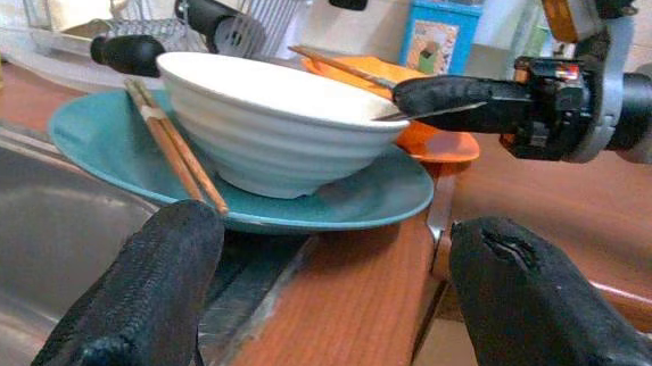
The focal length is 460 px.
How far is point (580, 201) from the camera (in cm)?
40.7
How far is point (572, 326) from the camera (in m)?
0.063
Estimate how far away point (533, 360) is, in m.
0.069
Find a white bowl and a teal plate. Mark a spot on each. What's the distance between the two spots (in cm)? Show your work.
White bowl: at (283, 131), depth ≈ 22.7 cm
Teal plate: at (99, 131), depth ≈ 28.0 cm
Gap across the image ≈ 11.3 cm
Depth gap = 28.0 - 22.7 = 5.3 cm
Straight-line distance = sqrt(gap across the image^2 + depth gap^2) = sqrt(11.3^2 + 5.3^2) = 12.5 cm
